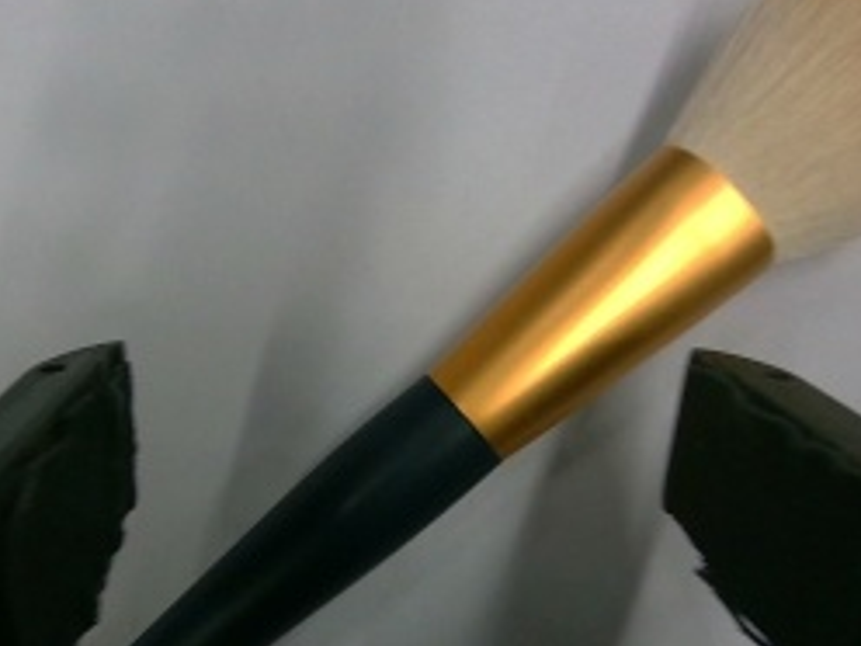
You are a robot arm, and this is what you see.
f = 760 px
Input: If the image were rotated 180 degrees in its own plane, which side of the gold ferrule seen at <668, 251> would the makeup brush seen at <807, 151> be on, right or left?
A. left B. right
Output: A
Input: In pixel coordinates where y counts downward from the top row, which of the gold ferrule seen at <668, 251> or the makeup brush seen at <807, 151> has the smaller y value?
A. the gold ferrule B. the makeup brush
Output: B
Input: Which way, left or right in the image, would the makeup brush seen at <807, 151> be shoved if the gold ferrule seen at <668, 251> were pushed straight into it?
A. left B. right
Output: B
